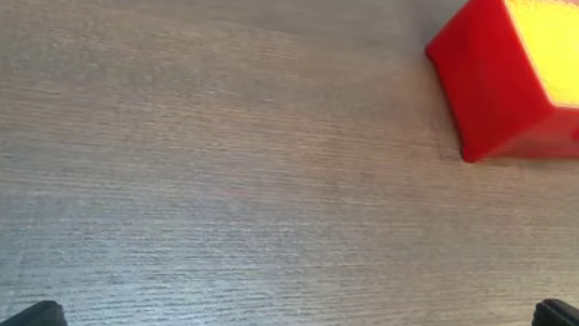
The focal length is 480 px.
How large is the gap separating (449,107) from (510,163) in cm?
4.9

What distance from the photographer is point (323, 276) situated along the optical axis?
20.6cm

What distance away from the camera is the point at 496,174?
0.28 meters

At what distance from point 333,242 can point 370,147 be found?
0.06 metres

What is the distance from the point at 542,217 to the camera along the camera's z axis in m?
0.28

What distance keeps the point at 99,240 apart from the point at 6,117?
0.198 feet

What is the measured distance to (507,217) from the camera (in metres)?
0.27

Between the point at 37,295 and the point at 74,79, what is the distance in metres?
0.09

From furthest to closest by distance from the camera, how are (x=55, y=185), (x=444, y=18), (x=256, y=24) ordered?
(x=444, y=18) > (x=256, y=24) > (x=55, y=185)

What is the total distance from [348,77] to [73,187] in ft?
0.50

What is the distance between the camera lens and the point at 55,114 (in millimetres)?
191

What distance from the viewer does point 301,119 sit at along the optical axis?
23.8 cm

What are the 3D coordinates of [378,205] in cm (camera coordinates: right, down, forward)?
(4.3, 2.0, 23.4)

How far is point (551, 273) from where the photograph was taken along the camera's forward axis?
0.851ft

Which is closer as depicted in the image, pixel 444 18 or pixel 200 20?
pixel 200 20

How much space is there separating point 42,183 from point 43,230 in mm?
18

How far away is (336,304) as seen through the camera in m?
0.20

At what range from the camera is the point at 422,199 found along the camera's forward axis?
246 millimetres

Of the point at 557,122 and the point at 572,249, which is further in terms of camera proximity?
the point at 572,249

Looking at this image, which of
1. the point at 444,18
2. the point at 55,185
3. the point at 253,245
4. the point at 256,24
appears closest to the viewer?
the point at 55,185

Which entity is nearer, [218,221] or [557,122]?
[218,221]

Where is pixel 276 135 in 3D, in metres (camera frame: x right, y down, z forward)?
(-0.006, -0.013, 0.228)

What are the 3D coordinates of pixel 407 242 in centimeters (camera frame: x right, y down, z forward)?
(5.7, 3.8, 23.1)
